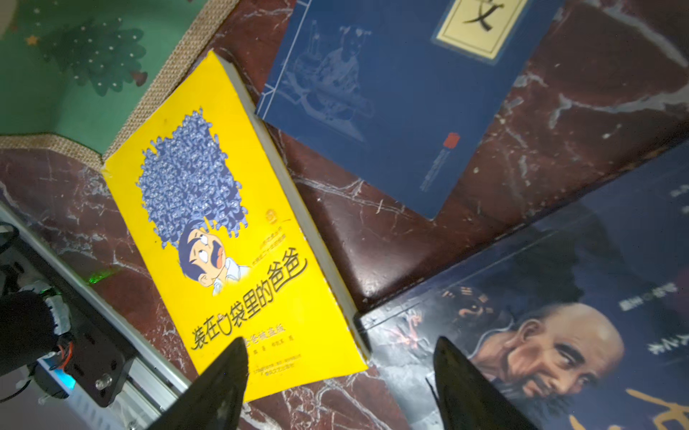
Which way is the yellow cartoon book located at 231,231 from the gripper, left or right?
Left!
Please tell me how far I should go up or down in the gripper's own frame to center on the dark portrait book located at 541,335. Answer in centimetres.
Move 2.6 cm down.
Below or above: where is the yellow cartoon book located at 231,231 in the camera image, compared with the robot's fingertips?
The yellow cartoon book located at 231,231 appears above the robot's fingertips in the camera image.
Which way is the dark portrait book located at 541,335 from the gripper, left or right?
Right!
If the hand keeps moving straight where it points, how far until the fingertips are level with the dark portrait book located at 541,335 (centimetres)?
That'd be 2.7 cm.
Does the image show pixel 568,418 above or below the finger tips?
In the image, pixel 568,418 is below the finger tips.
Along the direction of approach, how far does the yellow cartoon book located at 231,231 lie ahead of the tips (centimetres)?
8.5 cm from the fingertips.
